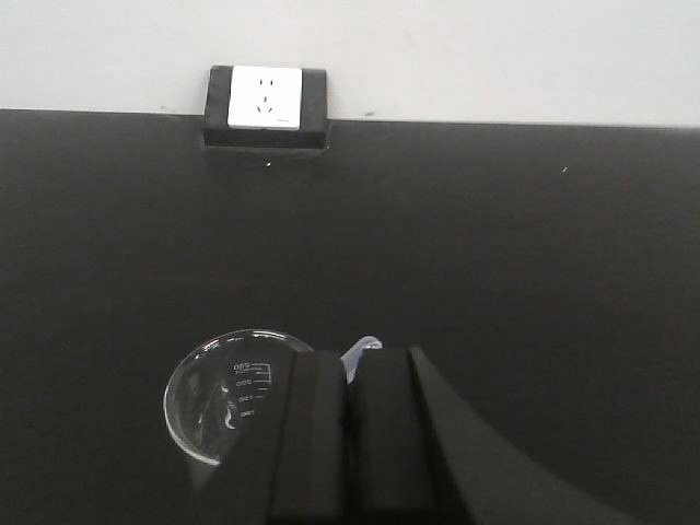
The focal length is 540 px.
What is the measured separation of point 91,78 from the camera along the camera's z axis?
68.8 centimetres

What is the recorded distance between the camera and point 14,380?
0.371m

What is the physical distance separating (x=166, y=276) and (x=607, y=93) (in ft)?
1.945

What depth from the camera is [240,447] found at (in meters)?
0.083

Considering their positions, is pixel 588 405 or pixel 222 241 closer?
pixel 588 405

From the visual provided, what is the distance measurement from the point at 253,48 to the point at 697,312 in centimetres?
54.6

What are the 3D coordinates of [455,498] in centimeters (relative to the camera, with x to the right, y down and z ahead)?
(1.3, 3.2, 6.9)

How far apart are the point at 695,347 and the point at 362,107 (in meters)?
0.468

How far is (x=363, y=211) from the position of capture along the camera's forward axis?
55.2 cm

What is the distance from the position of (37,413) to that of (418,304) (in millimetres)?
279

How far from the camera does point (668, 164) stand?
64.9 centimetres

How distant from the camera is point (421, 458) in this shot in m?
0.085

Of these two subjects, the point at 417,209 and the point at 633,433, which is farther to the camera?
the point at 417,209

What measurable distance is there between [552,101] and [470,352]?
0.448 m

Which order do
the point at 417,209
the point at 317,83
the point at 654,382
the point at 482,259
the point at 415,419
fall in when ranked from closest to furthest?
1. the point at 415,419
2. the point at 654,382
3. the point at 482,259
4. the point at 417,209
5. the point at 317,83

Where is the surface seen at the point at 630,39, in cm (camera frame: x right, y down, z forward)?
(34.3, -25.1, 66.5)

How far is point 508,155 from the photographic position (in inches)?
25.91

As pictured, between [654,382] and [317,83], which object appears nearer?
[654,382]

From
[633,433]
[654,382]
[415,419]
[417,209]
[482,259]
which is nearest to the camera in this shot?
[415,419]

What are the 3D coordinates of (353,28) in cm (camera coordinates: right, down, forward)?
(0.5, -26.1, 65.3)

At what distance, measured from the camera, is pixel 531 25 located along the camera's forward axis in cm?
65.4

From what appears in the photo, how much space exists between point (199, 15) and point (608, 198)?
0.509m

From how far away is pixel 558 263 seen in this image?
19.40 inches
